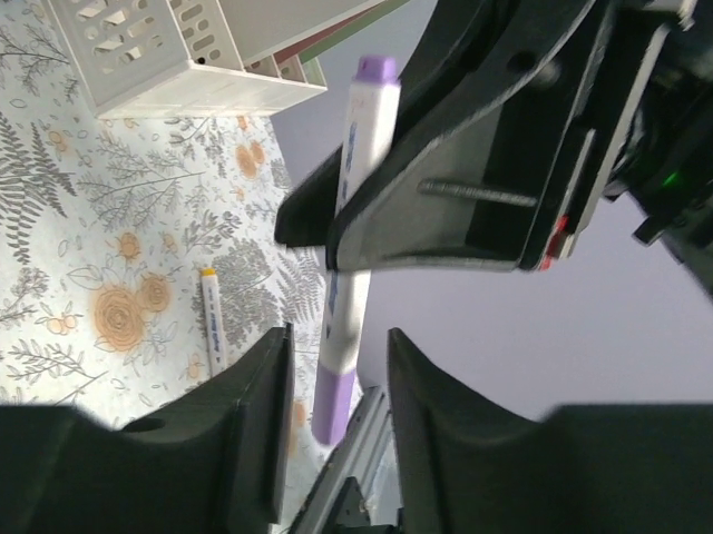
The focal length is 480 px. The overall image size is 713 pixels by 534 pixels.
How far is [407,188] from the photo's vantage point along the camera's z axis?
13.1cm

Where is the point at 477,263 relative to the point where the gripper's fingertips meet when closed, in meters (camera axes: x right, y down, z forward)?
(0.045, -0.022, 0.006)

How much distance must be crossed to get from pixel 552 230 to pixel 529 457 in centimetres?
13.0

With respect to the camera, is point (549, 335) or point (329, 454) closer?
point (329, 454)

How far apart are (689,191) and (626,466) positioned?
227mm

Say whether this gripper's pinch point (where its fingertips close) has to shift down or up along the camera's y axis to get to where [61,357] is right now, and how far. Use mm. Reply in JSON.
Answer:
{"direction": "down", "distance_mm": 32}

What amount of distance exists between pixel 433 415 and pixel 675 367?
2.368 feet

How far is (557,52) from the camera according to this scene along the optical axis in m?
0.144

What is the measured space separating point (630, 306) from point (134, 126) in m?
0.637

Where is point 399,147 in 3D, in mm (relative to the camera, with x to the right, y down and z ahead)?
(11, -32, 129)

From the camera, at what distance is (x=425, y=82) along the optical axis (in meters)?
0.148

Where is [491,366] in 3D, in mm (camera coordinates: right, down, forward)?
(203, 150, 724)

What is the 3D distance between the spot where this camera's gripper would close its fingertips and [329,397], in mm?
23

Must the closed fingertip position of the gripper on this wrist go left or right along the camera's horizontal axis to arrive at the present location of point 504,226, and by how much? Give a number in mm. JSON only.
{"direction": "right", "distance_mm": 56}

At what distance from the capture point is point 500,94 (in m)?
0.132

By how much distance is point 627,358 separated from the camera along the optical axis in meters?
0.671

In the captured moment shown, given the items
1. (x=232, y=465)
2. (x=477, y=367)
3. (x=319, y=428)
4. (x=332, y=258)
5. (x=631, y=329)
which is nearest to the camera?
(x=232, y=465)

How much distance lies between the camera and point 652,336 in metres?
0.655

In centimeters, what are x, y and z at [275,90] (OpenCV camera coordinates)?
(-8.3, -18.2, 49.1)

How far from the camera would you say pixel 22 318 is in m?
0.252

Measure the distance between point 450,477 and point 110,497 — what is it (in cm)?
4.1

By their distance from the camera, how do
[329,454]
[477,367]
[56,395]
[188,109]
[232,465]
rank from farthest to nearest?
[477,367], [329,454], [188,109], [56,395], [232,465]

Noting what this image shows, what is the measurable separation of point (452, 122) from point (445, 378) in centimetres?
7.0

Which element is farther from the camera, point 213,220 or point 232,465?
point 213,220

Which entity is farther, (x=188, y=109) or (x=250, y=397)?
(x=188, y=109)

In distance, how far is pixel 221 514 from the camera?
0.069m

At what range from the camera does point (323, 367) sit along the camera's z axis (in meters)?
0.152
